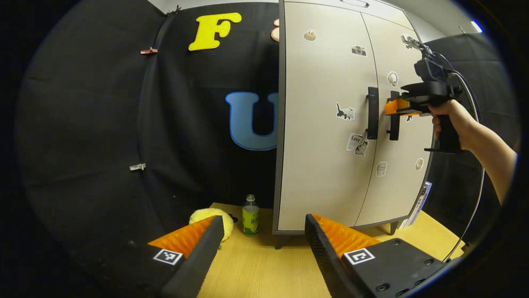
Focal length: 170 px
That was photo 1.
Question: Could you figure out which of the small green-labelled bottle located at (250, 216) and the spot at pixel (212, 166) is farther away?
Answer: The spot at pixel (212, 166).

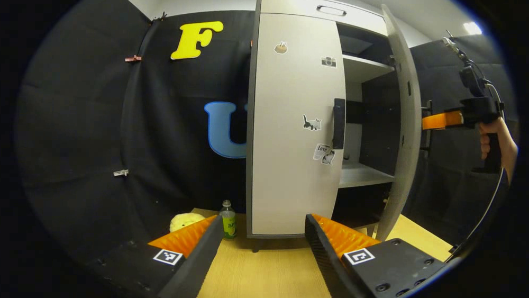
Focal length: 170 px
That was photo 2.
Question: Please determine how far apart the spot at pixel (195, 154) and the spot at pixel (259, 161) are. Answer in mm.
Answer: About 505 mm.

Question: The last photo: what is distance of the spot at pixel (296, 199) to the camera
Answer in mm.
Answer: About 473 mm.

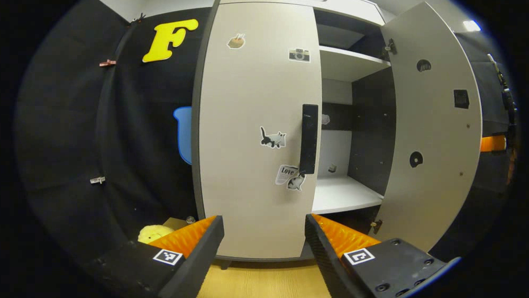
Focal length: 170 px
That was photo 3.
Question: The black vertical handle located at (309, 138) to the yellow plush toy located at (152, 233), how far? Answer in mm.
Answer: About 672 mm.

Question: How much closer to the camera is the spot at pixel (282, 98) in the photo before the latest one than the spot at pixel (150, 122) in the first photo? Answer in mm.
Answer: 326 mm.

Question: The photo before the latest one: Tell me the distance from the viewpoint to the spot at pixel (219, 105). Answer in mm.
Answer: About 785 mm.

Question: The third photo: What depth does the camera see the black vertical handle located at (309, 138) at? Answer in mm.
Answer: About 303 mm.

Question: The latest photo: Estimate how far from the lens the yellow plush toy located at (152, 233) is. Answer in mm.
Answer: About 470 mm.

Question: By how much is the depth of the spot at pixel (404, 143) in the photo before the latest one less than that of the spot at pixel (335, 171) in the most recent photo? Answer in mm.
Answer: 238 mm.

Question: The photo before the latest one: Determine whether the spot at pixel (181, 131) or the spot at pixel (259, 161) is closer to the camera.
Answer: The spot at pixel (259, 161).

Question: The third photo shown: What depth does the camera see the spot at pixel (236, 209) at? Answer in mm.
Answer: About 366 mm.

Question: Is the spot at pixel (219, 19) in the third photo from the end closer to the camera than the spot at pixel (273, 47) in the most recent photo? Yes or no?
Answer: No.

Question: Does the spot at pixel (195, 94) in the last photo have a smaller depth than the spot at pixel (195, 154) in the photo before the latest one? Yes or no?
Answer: Yes.

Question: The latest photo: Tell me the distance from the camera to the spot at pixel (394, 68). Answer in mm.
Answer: About 311 mm.

